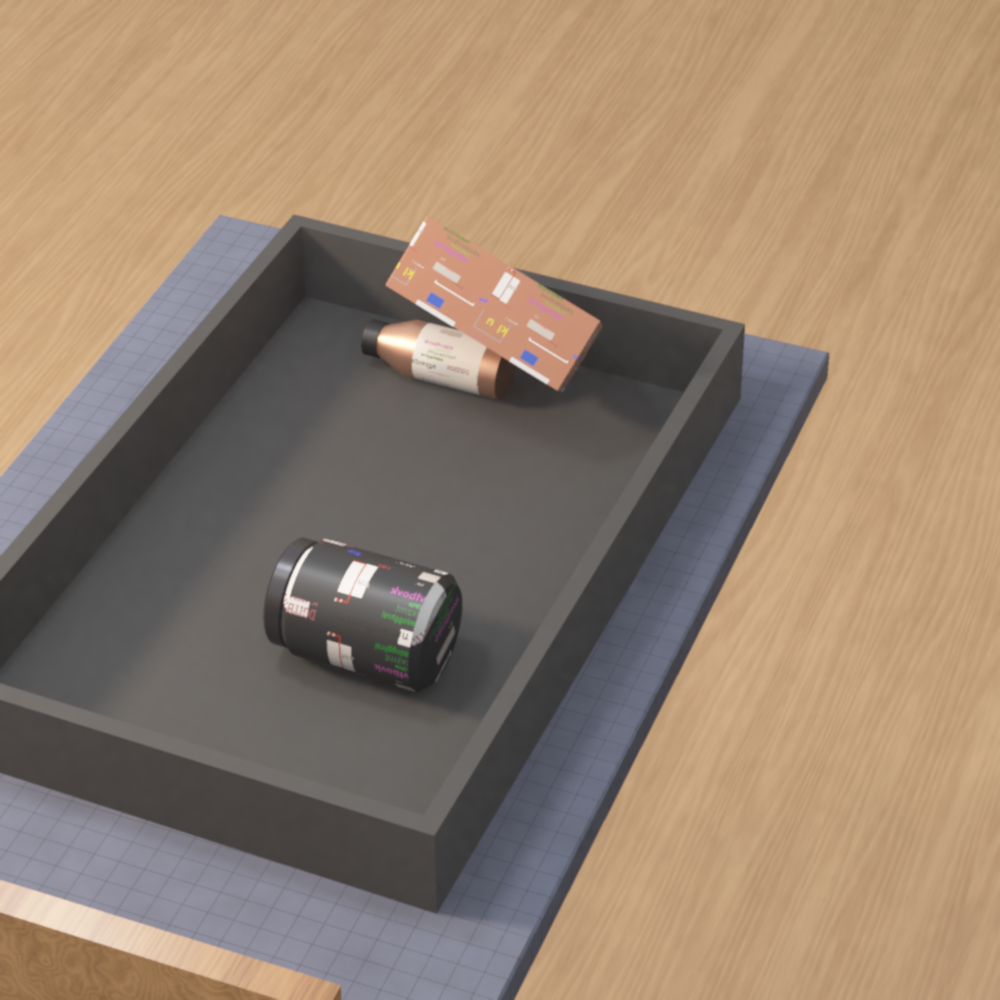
From the camera's viewpoint, the farther of the point at [34, 962] and the bottle at [439, 356] is the bottle at [439, 356].
The jar at [363, 612] has a depth from the camera of 2.0 meters.
The box at [494, 304] lies at roughly 2.1 meters from the camera.
The segment joining the jar at [363, 612] and the box at [494, 304] has a length of 0.3 meters.
Of the point at [381, 496] and the point at [485, 242], the lower depth value goes to the point at [381, 496].
Taking depth into account, the point at [381, 496] and the point at [34, 962] are 0.7 meters apart.
In terms of distance to the camera, between the point at [122, 509] and the point at [763, 515] the larger belongs to the point at [763, 515].
